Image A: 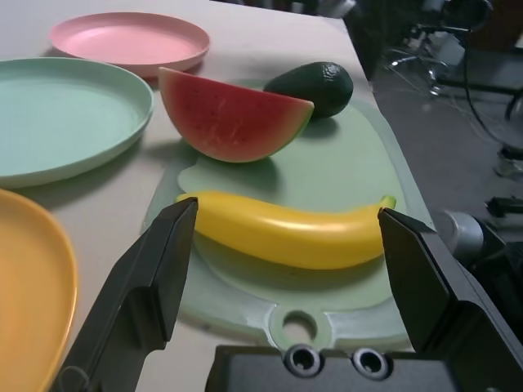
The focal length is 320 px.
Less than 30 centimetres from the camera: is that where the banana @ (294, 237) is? yes
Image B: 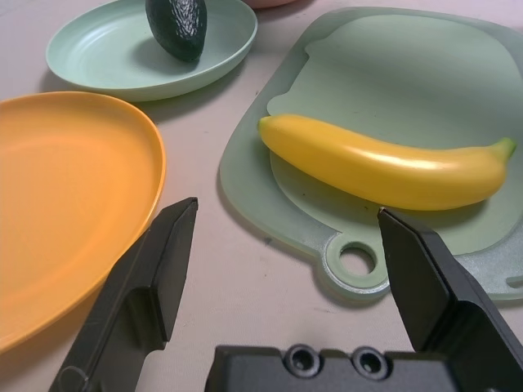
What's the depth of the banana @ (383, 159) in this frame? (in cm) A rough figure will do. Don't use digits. seventeen centimetres
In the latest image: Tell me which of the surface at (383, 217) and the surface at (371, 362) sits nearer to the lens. the surface at (371, 362)
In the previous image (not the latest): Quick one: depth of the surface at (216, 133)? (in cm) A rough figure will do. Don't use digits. twenty-six centimetres
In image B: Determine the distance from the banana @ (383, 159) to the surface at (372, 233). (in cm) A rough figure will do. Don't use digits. four centimetres
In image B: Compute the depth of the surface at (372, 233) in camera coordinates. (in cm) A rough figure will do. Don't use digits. eighteen centimetres
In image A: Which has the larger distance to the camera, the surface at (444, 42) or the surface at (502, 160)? the surface at (444, 42)
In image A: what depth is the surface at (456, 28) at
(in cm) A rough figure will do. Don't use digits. two hundred eighty-one centimetres
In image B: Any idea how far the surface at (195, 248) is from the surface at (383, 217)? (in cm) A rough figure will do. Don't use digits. eleven centimetres
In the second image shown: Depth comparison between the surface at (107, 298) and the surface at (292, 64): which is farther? the surface at (292, 64)
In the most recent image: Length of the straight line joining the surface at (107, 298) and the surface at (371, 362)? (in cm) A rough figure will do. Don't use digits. six centimetres
